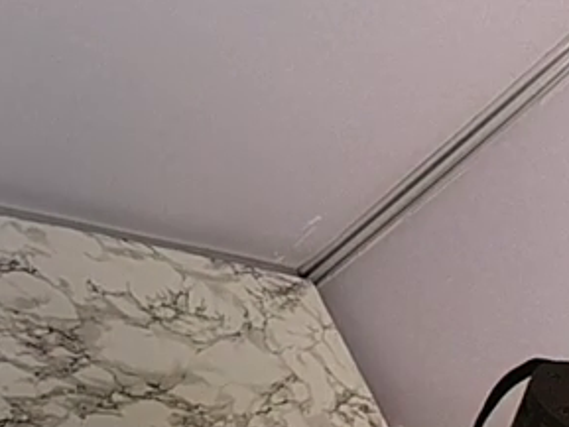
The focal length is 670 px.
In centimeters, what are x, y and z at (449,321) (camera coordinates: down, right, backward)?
(15.0, 24.2, -93.7)

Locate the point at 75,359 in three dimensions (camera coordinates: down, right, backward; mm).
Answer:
(127, -182, -552)

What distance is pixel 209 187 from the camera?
79.0cm

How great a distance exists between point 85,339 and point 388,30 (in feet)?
1.50

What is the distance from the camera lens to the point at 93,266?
66.2 centimetres

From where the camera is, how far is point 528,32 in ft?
2.76

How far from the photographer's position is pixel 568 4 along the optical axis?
82.9 centimetres

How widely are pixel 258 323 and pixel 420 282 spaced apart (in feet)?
0.92

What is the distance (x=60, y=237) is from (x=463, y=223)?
579 mm

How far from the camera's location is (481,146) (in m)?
0.96

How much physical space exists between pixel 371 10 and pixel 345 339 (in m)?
0.54

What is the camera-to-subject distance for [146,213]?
0.77m

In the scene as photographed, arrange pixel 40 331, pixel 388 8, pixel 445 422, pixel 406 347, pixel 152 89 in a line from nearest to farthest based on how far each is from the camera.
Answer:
pixel 40 331, pixel 152 89, pixel 388 8, pixel 445 422, pixel 406 347

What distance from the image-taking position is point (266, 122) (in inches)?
29.24

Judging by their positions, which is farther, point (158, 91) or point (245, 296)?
point (245, 296)

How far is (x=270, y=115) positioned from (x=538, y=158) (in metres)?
0.41

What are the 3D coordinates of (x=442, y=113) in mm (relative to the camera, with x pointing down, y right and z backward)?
(-139, 217, -895)

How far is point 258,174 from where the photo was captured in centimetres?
81.6

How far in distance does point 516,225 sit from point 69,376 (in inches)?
25.55

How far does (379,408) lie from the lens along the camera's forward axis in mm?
968

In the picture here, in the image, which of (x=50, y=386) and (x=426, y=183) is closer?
(x=50, y=386)

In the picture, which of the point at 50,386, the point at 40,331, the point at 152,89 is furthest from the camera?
the point at 152,89

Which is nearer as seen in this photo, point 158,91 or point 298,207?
point 158,91
